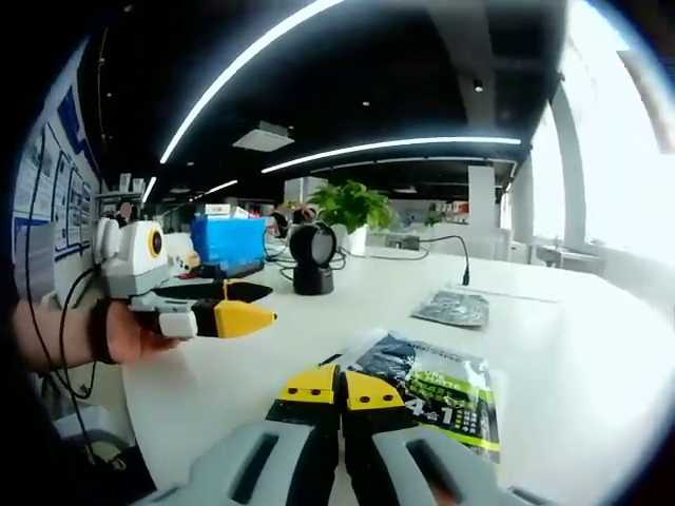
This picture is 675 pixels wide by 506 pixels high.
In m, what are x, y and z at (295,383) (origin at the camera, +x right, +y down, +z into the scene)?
(-0.024, 0.055, 0.086)

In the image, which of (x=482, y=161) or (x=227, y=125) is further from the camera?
(x=482, y=161)

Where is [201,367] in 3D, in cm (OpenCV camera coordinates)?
(-15.0, 10.8, 16.9)

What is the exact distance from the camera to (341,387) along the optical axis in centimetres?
9.3

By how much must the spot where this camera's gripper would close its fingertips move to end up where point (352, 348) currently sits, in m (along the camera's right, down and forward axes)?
(-0.009, 0.040, 0.101)

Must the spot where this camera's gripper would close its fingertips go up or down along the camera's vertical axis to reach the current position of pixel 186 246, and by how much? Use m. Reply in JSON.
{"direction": "up", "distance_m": 0.095}

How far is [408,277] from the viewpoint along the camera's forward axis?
0.558 m

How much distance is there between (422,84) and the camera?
2.108 m

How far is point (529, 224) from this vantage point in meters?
3.192

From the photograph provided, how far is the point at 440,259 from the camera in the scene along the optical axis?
84.5 centimetres

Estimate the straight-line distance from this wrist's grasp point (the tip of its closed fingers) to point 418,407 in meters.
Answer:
0.061

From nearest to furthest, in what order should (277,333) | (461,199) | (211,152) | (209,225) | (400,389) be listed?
(400,389) → (277,333) → (209,225) → (211,152) → (461,199)

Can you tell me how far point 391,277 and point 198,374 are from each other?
0.482m

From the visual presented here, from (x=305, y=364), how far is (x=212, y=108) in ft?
12.953

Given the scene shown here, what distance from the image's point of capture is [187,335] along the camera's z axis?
5.21 inches

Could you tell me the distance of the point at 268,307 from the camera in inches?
13.60

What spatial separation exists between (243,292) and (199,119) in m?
4.210

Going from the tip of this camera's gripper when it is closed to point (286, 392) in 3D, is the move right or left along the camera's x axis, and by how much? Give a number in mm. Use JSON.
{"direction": "left", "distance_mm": 38}

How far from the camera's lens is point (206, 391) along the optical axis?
5.45 inches

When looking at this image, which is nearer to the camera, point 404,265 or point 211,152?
point 404,265

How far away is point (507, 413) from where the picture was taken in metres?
0.114

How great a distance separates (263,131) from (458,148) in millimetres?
3820

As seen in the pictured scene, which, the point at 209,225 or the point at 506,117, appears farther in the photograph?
the point at 506,117

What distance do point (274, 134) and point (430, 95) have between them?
2674 mm

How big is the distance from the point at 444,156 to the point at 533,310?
197.82 inches

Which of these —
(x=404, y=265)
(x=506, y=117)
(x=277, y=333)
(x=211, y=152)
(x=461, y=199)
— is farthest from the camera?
(x=461, y=199)

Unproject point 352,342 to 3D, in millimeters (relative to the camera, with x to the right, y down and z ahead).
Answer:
(2, 96, 249)
